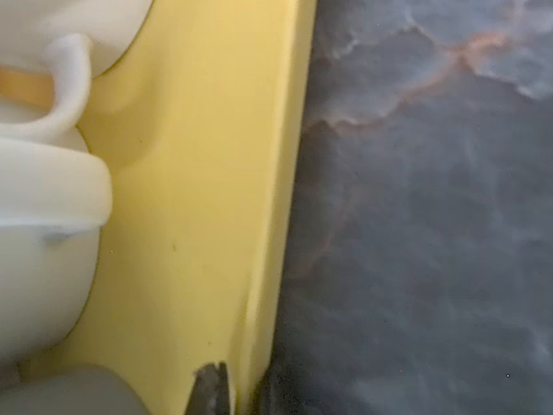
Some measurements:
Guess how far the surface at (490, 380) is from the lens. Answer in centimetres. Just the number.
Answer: 8.2
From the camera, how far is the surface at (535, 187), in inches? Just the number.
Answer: 3.0
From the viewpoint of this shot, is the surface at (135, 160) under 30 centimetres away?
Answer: Yes.
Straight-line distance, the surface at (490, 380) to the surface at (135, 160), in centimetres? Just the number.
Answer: 9.4
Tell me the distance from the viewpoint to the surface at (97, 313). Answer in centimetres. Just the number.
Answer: 13.2
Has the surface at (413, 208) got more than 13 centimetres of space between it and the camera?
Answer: No.
